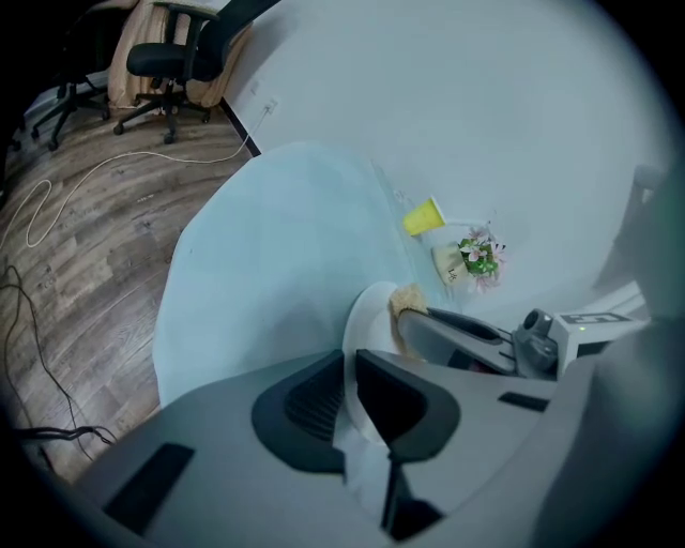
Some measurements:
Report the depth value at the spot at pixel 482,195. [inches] 20.9 in
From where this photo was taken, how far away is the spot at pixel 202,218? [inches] 2.7 in
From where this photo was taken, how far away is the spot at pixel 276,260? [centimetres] 9.7 cm
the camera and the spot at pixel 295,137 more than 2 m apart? No
